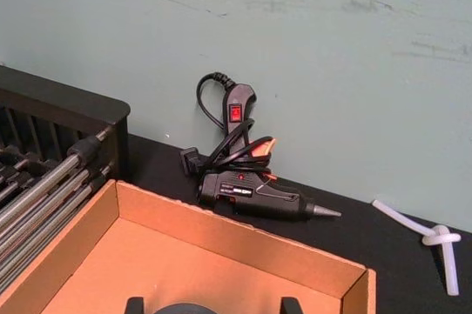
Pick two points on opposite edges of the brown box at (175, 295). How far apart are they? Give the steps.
Actual size ≈ 22.1 cm
Opposite edges: (2, 295), (374, 295)
Apparent size = 374 − 2 = 372 px
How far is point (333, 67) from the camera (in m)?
0.266
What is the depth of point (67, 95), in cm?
26.5
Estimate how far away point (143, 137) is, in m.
0.389
